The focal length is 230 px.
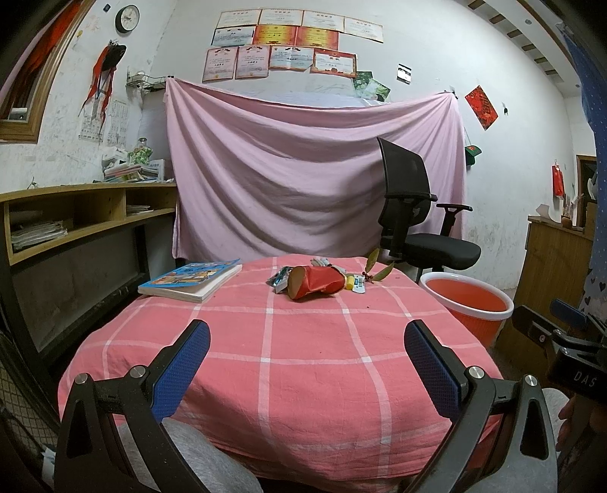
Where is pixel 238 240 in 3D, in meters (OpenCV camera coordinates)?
(-0.352, -0.080, 1.207)

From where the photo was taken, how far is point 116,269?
0.996 m

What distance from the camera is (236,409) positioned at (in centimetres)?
16.8

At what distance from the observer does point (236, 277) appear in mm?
445

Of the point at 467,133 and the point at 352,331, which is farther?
the point at 467,133

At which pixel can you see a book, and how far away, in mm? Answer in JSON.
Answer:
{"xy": [192, 279], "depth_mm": 373}

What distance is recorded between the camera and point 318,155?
1.187 meters

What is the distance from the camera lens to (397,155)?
1073mm

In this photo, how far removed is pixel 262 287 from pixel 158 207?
1014mm

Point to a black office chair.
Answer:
(414, 220)

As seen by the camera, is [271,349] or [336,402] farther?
[271,349]

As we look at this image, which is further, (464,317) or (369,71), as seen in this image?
(369,71)

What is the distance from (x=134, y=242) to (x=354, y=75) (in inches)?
67.72

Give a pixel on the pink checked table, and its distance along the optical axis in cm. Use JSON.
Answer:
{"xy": [304, 360], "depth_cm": 22.7}

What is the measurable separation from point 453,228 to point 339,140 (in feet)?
3.088

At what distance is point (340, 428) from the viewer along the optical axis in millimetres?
157

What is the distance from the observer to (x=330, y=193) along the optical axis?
1.210m

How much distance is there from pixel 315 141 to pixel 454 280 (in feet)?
3.171

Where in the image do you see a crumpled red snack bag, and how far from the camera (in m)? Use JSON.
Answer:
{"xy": [315, 283], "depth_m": 0.347}

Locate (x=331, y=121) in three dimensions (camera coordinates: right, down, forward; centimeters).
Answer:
(14.7, -74.6, 113.9)

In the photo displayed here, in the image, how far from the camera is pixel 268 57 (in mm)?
1020
